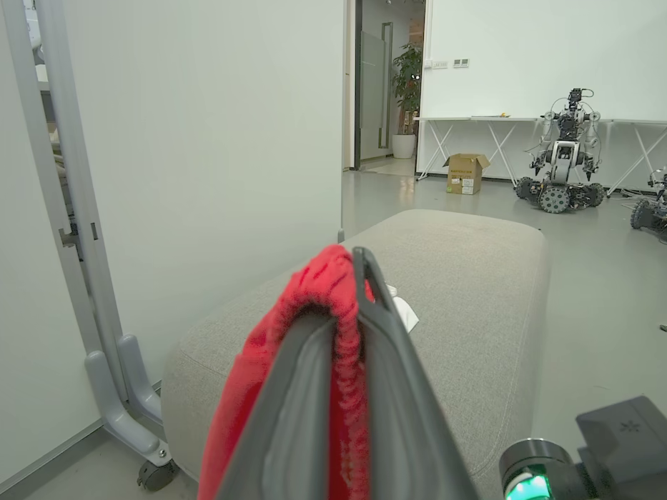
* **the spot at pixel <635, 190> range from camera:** 2.995 metres
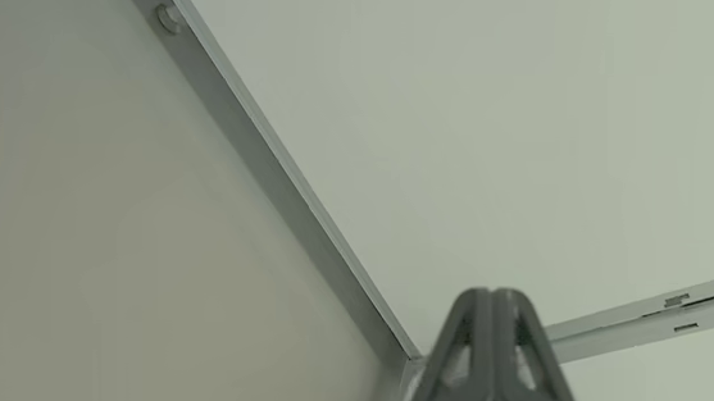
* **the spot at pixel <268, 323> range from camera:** 0.834 metres
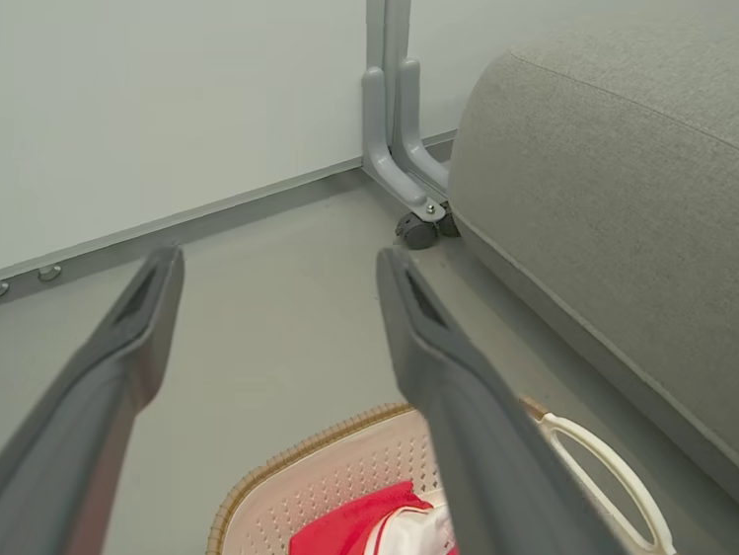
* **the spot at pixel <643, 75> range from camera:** 0.475 metres
